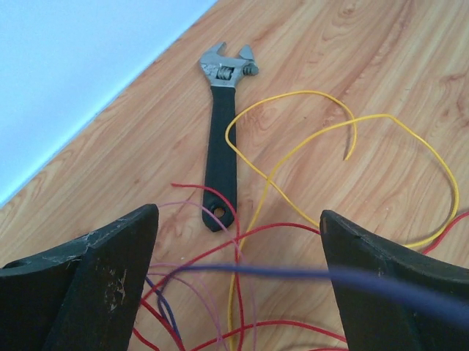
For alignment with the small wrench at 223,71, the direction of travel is left.
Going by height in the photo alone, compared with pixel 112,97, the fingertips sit lower.
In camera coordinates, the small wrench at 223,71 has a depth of 10 inches.
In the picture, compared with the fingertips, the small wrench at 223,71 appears higher.
